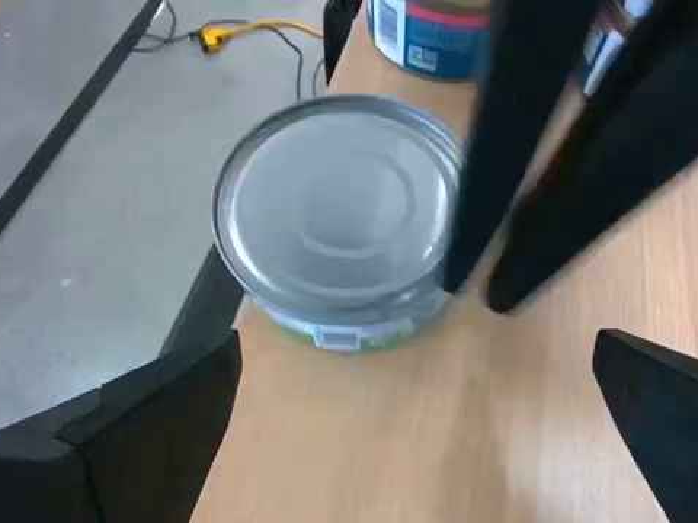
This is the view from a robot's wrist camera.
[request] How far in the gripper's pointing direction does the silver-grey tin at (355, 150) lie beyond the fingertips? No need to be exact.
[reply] ~6 cm.
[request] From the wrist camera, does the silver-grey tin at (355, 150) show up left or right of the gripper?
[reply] Left.
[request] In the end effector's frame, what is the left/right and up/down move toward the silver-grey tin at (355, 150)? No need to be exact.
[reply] Left 2 cm / up 4 cm.
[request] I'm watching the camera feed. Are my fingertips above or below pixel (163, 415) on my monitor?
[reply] Above.
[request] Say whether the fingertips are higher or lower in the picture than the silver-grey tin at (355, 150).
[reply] Lower.
